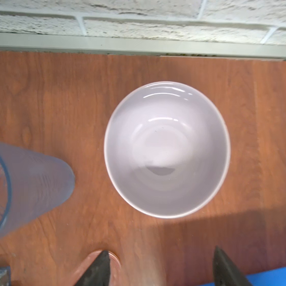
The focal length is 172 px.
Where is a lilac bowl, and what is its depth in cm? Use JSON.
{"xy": [167, 148], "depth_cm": 27.4}
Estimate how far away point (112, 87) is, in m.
0.275
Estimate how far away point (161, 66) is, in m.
0.286
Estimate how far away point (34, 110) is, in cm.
26.0
